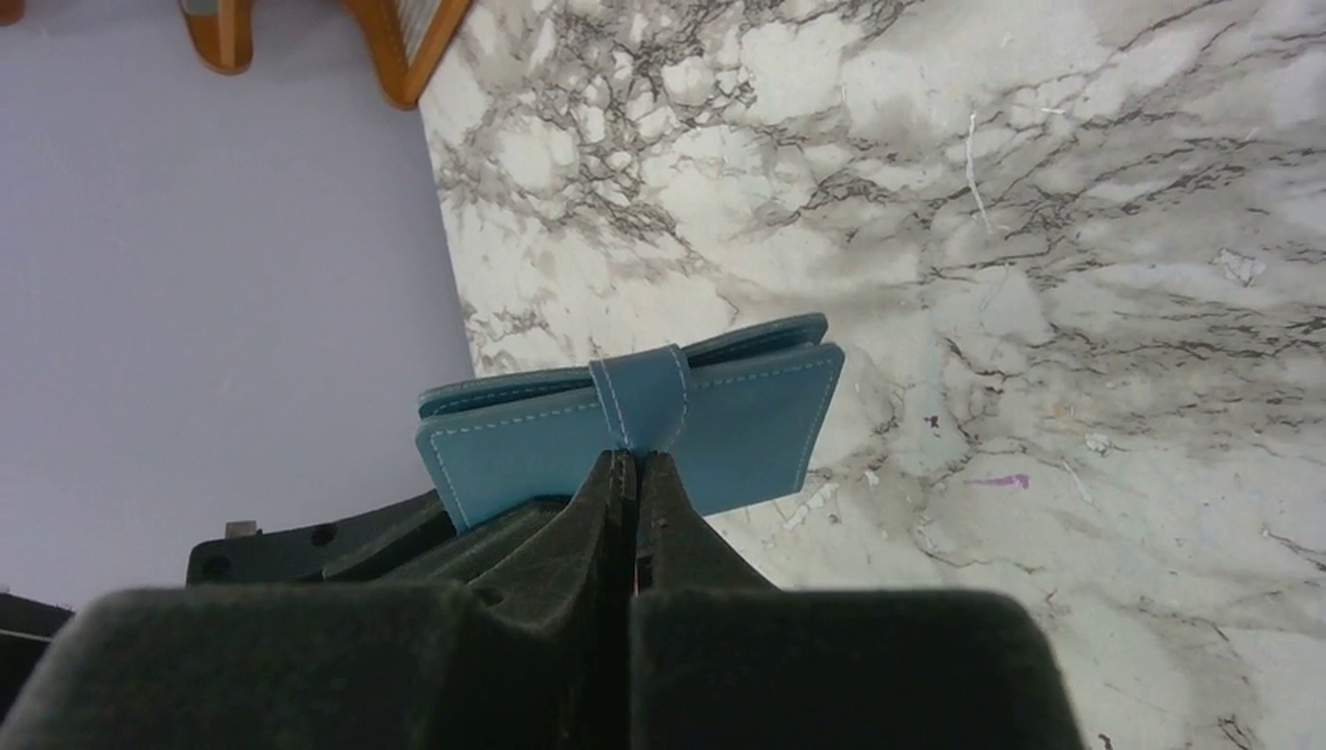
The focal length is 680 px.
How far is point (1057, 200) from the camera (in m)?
0.219
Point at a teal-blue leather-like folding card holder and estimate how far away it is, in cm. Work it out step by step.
Position in the image: (715, 402)
Endpoints: (433, 478), (829, 400)
Size in the image = √((829 - 433)² + (478 - 400)²) = 404 px
Actual size ≈ 10.2 cm
Depth = focal length × actual size / size in the image = 680 × 10.2 / 404 = 17.2 cm
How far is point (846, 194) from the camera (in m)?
0.282
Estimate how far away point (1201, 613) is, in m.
0.217
